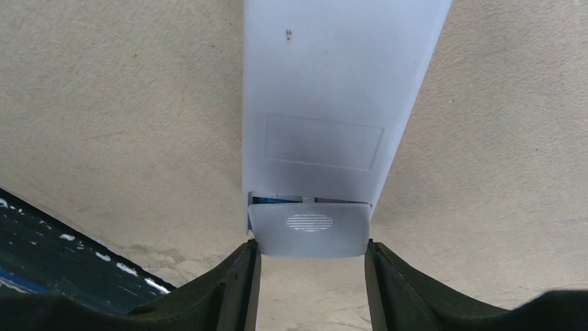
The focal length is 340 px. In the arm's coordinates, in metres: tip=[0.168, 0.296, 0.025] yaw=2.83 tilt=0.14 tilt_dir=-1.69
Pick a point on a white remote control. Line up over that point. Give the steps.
White remote control: at (337, 78)
Going straight down, the gripper lands at: (314, 242)
Gap right in the picture ≈ 0.007 m
Gap up in the picture ≈ 0.076 m
Picture right, in the arm's axes = (cos(yaw), sin(yaw)) = (cos(2.83), sin(2.83)) = (-0.952, 0.307)
Picture up, in the arm's axes = (-sin(yaw), cos(yaw)) = (-0.307, -0.952)
Move = gap right * picture right + gap up * picture up = 0.007 * (-0.952, 0.307) + 0.076 * (-0.307, -0.952) = (-0.030, -0.070) m
Goal = tip + move = (0.168, 0.296) + (-0.030, -0.070) = (0.138, 0.226) m
Distance to move = sqrt((-0.030)^2 + (-0.070)^2) = 0.076 m
Already lined up (within 0.02 m)? 0.076 >= 0.02, so no
